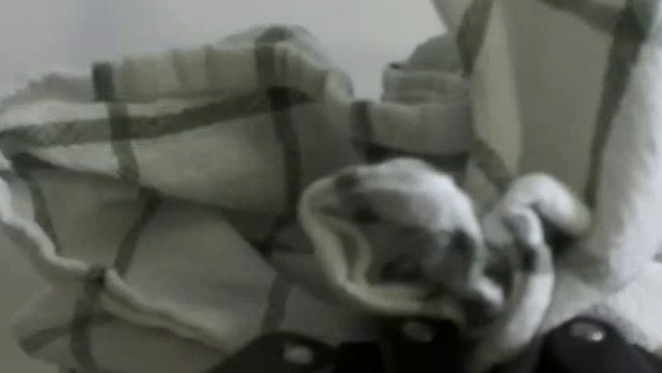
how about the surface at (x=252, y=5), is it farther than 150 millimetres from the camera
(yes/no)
Yes
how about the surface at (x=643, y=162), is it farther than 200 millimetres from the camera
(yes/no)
No
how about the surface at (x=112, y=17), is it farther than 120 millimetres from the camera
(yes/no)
Yes
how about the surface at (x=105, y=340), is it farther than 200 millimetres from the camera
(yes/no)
No
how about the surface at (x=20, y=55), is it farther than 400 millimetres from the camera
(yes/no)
No
